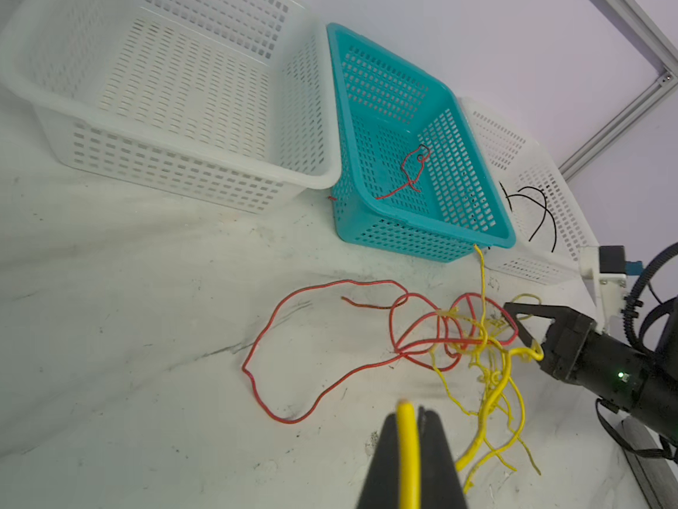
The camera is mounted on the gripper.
Operator: Check which of the point at (600, 439) and the point at (14, 420) is farther from the camera. Format: JSON
Robot: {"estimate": "point at (600, 439)"}
Operator: Depth reading at the point at (270, 74)? In mm, please. Format: JSON
Robot: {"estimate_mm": 606}
Operator: Range to the point at (541, 130)? In mm, please. Format: JSON
Robot: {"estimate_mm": 815}
Operator: What's the range from the camera to the point at (540, 277)? In mm, please. Format: JSON
Robot: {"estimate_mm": 653}
